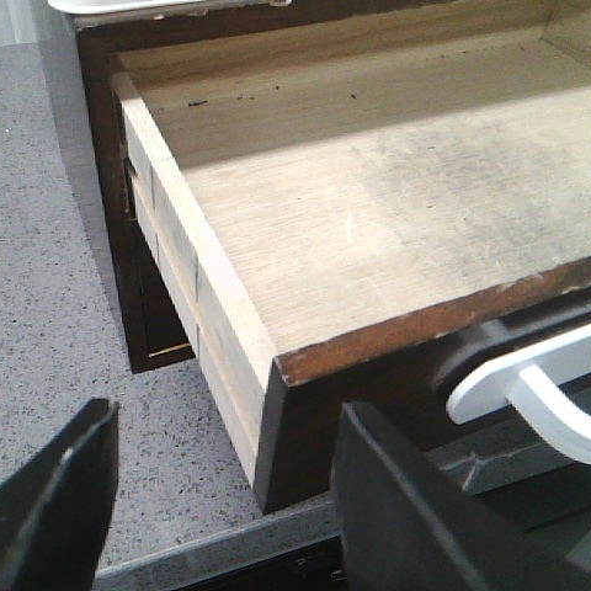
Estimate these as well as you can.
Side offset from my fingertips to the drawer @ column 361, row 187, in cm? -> Estimate: 7 centimeters to the right.
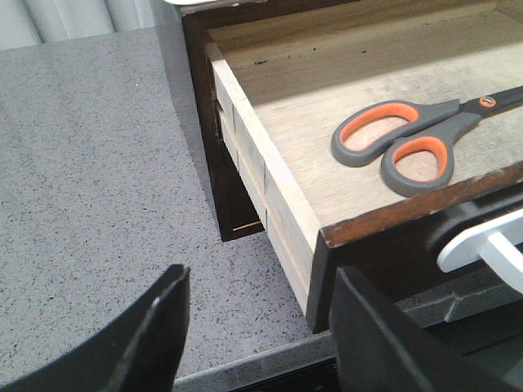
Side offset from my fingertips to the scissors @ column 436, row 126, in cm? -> Estimate: 12 centimeters to the right.
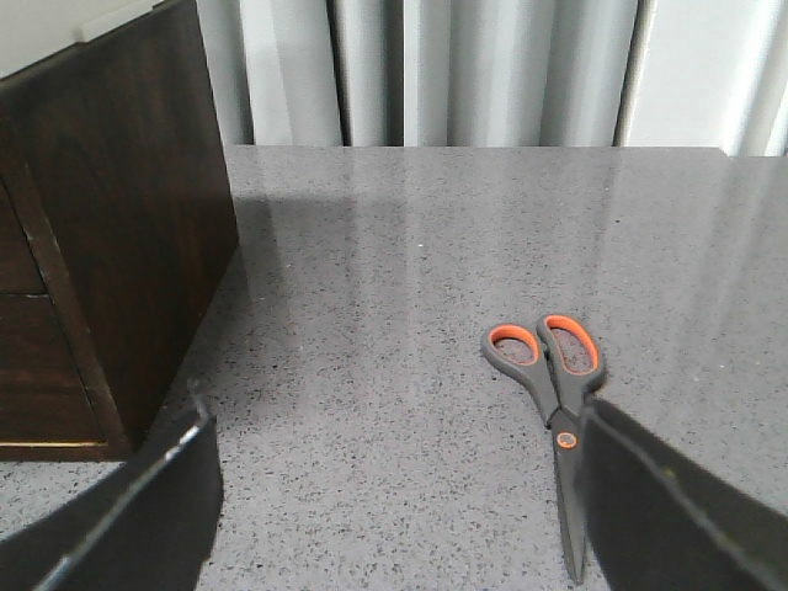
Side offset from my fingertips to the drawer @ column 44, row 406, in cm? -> Estimate: 18 centimeters to the left.
